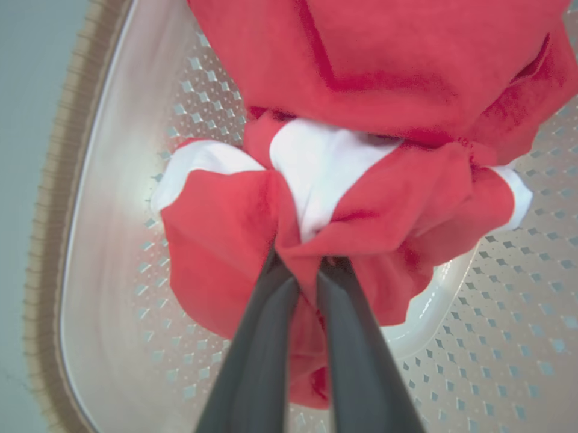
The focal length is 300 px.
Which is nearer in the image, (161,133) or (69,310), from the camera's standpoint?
(69,310)

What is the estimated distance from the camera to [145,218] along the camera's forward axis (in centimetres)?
17.7

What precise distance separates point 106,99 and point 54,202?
1.94 inches

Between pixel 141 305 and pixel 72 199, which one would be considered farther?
pixel 141 305

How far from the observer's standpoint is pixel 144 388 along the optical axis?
155 millimetres

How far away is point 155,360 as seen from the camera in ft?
0.557

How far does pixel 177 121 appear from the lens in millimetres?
174

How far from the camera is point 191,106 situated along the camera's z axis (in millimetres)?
179

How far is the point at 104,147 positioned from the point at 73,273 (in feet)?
0.198

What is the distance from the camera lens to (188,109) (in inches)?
7.02

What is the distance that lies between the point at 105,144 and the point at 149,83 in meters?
0.037

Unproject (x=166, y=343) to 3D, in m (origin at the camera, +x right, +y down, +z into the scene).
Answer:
(-0.072, 0.075, 0.181)

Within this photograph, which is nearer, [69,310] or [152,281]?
[69,310]

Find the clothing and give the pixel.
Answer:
(352, 198)

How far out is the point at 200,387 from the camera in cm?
16.8

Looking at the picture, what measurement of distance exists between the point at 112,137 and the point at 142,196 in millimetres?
39

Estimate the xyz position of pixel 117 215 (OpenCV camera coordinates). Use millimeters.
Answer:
(-88, -1, 159)

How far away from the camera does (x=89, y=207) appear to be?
0.471ft
